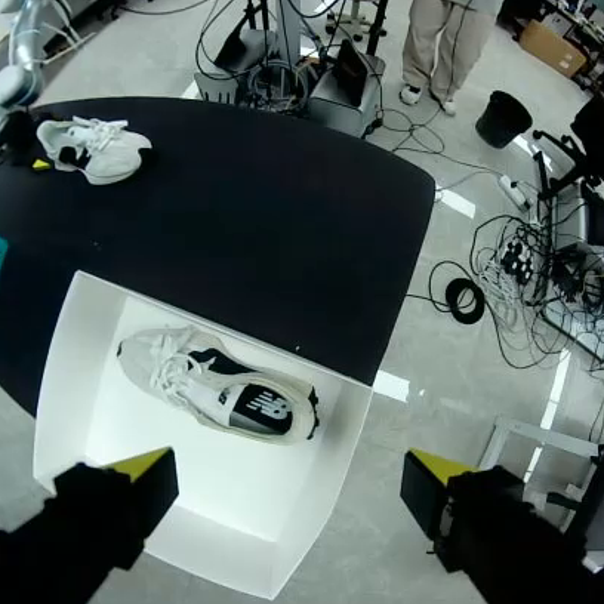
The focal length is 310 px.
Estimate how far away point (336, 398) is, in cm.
44.1
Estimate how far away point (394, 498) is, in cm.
118.0
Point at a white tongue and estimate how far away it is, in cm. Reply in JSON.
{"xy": [215, 404], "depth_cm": 34.6}
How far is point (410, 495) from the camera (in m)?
0.100
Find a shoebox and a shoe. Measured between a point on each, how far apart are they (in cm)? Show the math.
Shoebox: at (252, 508), depth ≈ 44.2 cm
Shoe: at (182, 366), depth ≈ 37.2 cm
Offset across the image ≈ 24.1 cm
Depth offset = 44.2 − 37.2 = 7.0 cm
Total distance = √(offset across the image² + depth offset²) = √(24.1² + 7.0²) = 25.1 cm
